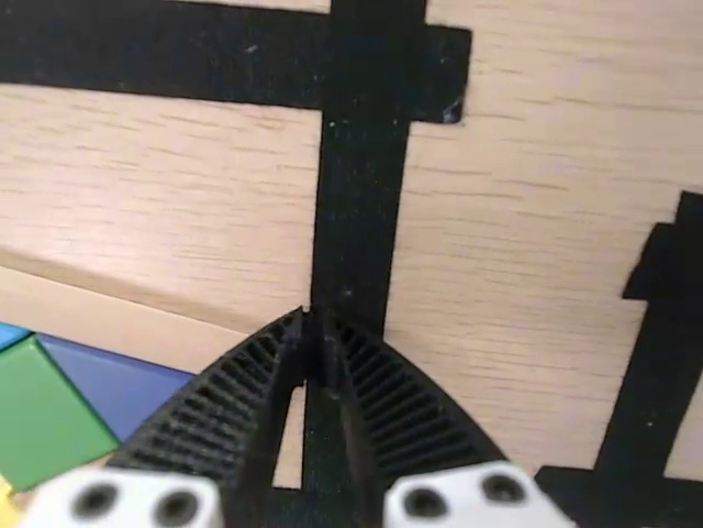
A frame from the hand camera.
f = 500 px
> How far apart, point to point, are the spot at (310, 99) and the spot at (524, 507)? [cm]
Around 8.3 cm.
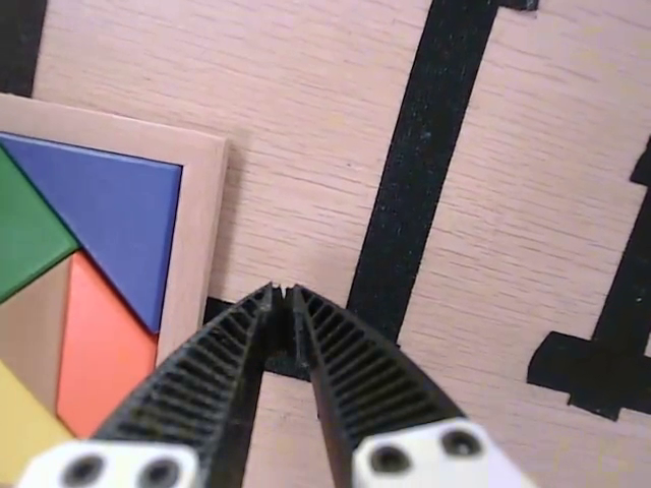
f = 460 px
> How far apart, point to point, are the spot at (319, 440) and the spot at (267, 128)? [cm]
Around 9.9 cm.
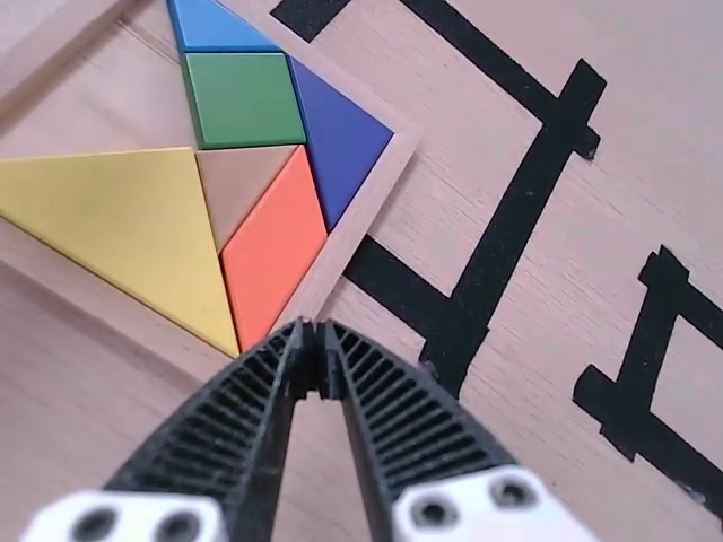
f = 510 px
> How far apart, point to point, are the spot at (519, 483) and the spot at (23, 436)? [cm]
Around 12.5 cm.
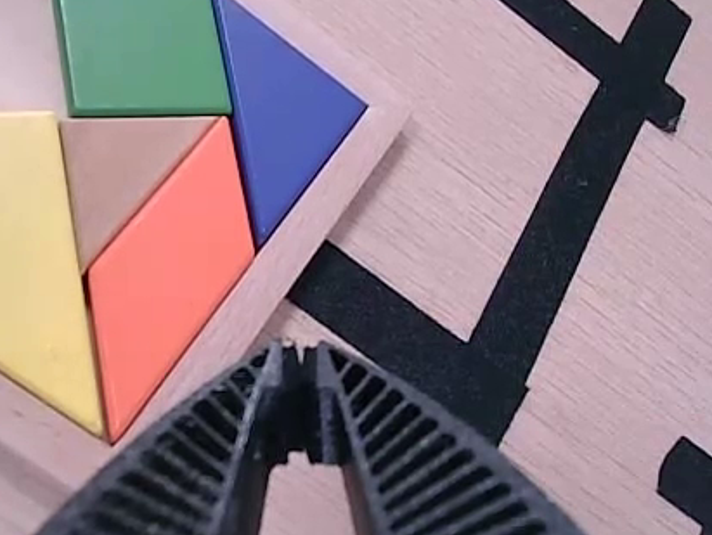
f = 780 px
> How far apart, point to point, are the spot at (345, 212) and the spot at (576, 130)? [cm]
Around 8.3 cm.
